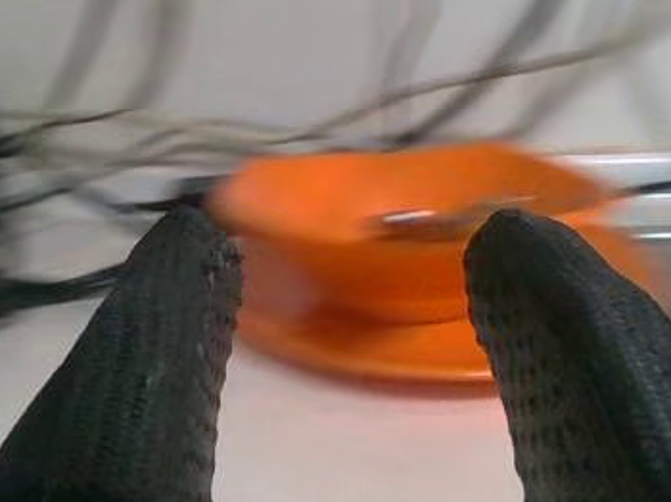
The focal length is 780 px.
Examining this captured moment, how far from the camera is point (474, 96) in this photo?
55.8 centimetres

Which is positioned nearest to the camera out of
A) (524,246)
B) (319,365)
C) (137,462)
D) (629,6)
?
(137,462)

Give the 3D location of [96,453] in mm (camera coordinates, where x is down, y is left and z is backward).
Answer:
(16, 19, -61)

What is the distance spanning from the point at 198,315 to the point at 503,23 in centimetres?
50.7

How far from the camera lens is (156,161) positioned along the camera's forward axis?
579mm

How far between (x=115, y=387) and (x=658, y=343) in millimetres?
48

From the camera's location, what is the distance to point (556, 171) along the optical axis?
421mm

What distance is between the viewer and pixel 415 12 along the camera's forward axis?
0.537 m

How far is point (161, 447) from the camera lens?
6.3 cm

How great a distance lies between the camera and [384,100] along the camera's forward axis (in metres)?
0.553

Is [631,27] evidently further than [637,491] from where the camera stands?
Yes

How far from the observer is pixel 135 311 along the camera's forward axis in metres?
0.074

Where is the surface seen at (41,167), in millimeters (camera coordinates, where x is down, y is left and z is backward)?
(-62, 222, -573)

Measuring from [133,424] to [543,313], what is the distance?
0.137ft

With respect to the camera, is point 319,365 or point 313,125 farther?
point 313,125

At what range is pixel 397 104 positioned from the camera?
54.4 centimetres

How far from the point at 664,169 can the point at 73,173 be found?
0.432 meters

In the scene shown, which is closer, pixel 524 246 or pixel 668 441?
pixel 668 441

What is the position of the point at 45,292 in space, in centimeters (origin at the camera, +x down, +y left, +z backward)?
(2.3, 16.0, -42.3)

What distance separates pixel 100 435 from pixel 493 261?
5.3cm

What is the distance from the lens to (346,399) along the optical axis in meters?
0.314

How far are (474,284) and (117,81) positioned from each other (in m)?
0.512

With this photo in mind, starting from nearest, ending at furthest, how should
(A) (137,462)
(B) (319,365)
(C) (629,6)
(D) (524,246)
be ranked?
1. (A) (137,462)
2. (D) (524,246)
3. (B) (319,365)
4. (C) (629,6)
